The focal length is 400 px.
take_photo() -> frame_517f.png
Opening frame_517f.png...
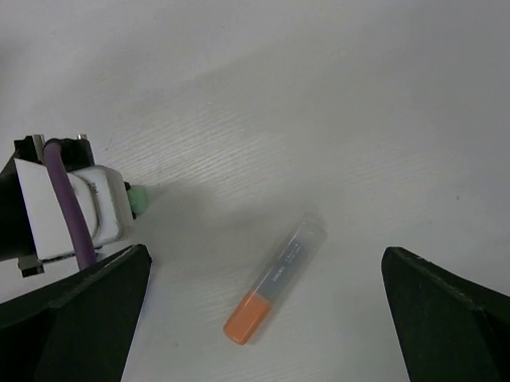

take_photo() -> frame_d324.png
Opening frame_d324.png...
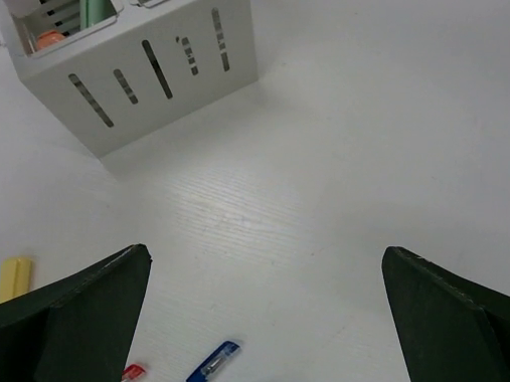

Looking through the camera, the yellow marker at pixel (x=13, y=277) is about 34.8 cm away.
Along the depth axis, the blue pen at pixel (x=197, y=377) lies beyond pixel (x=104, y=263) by 18.9 cm.
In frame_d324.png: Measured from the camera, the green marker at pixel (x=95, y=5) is 33.8 cm away.
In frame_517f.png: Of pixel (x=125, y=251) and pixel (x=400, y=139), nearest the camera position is pixel (x=125, y=251).
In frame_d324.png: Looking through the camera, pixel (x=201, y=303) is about 34.0 cm away.
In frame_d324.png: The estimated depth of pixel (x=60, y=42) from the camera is 29.6 cm.
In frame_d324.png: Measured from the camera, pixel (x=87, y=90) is 32.6 cm away.
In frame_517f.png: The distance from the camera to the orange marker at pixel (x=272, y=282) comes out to 33.7 cm.
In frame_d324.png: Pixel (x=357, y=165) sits 37.8 cm from the camera.
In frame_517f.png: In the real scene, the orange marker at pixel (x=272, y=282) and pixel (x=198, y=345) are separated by 8.8 cm, point to point.
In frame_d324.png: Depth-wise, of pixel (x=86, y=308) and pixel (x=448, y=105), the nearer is pixel (x=86, y=308).
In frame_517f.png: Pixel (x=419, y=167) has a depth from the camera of 31.6 cm.
